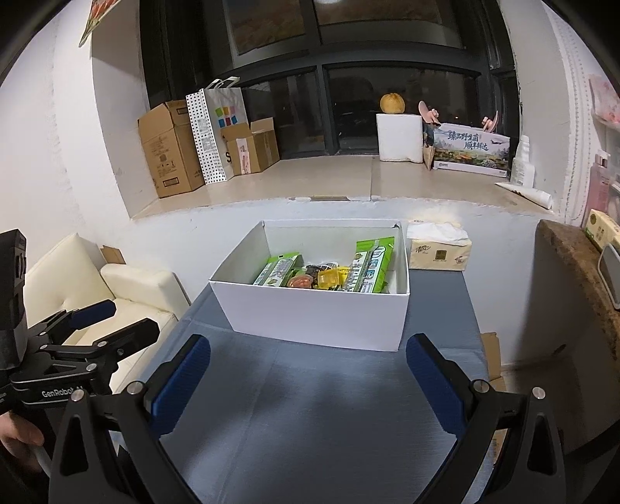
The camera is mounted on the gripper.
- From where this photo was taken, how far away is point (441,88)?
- 0.643 m
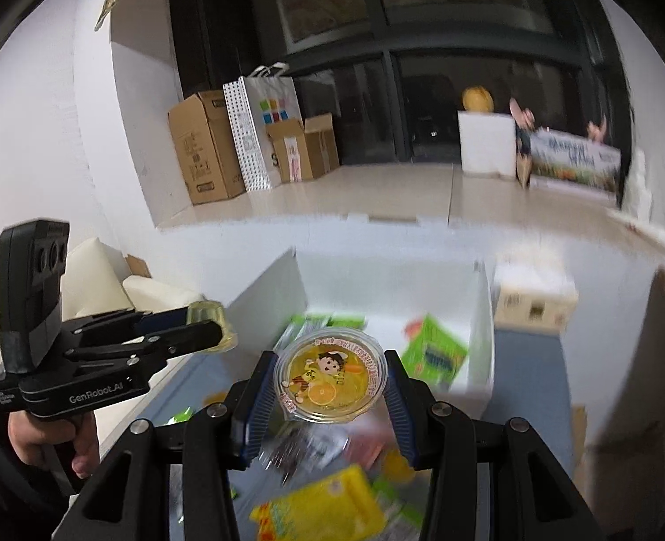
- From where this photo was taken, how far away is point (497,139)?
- 0.562 m
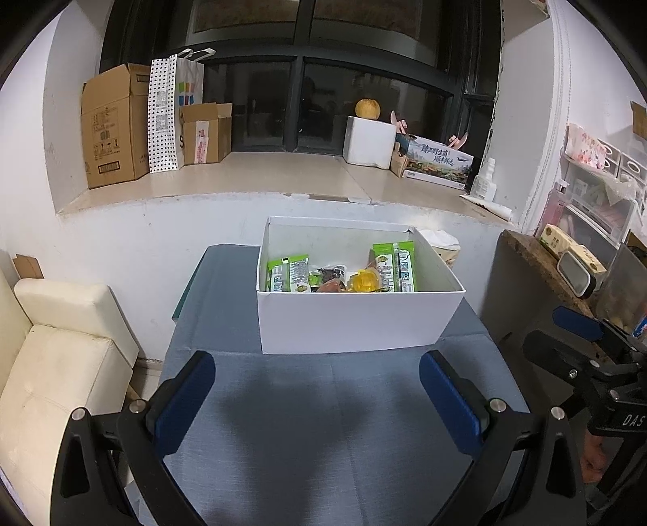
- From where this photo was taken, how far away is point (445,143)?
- 0.922 m
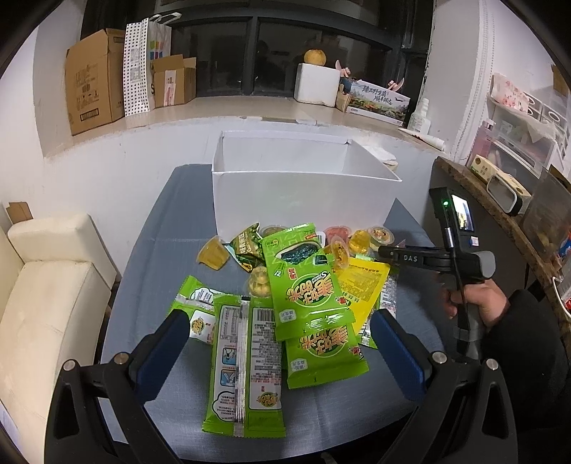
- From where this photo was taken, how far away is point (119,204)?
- 0.554 m
